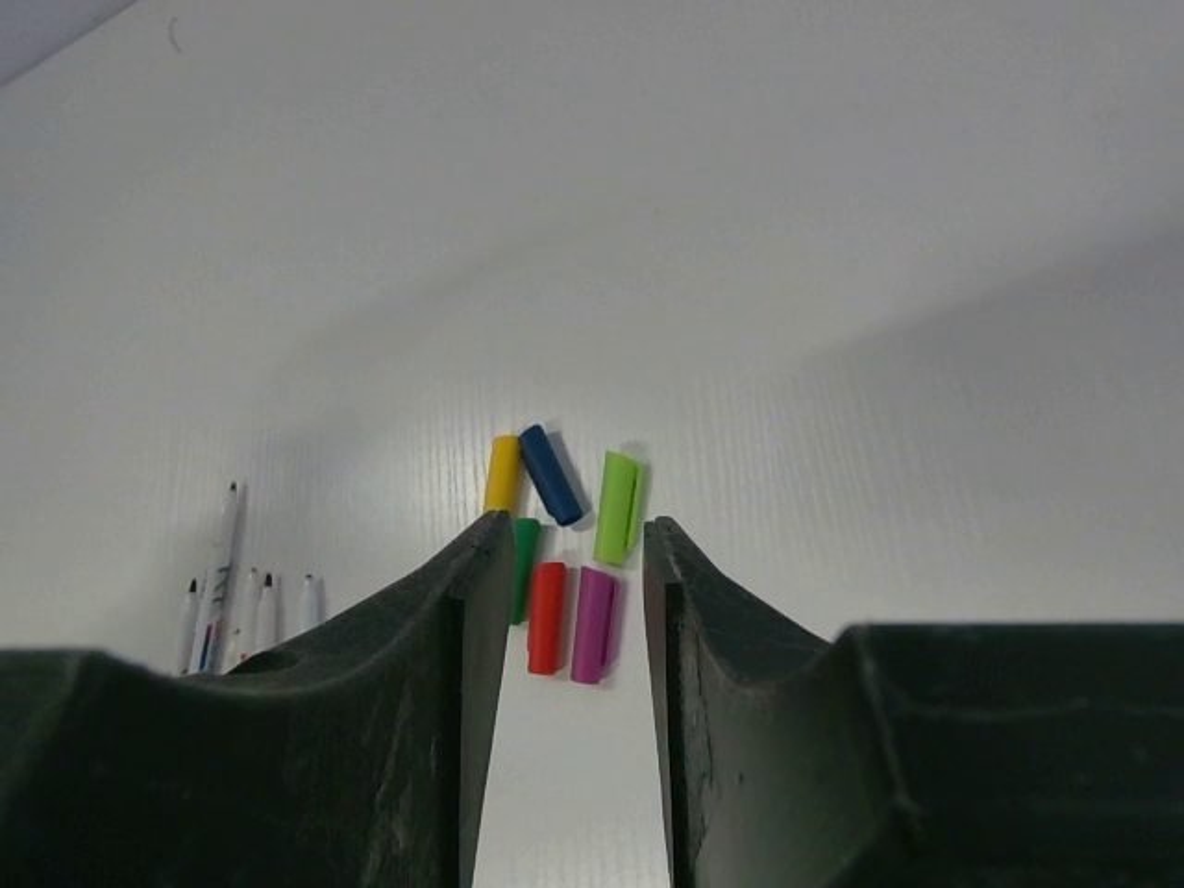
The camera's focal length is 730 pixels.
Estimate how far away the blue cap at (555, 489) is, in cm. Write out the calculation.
Actual span ≈ 4.2 cm
Edge pixels: (526, 431), (571, 522)
Span in pixels = sqrt((571 - 526)^2 + (522 - 431)^2) = 102 px
Depth = focal length * actual span / span in pixels = 730 * 4.2 / 102 = 30.1 cm
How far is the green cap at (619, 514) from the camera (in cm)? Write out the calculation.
Actual span ≈ 3.9 cm
Edge pixels: (614, 563), (625, 458)
Span in pixels = sqrt((625 - 614)^2 + (563 - 458)^2) = 106 px
Depth = focal length * actual span / span in pixels = 730 * 3.9 / 106 = 26.9 cm
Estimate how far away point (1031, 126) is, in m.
0.247
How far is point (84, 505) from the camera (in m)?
0.425
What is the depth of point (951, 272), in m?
0.247
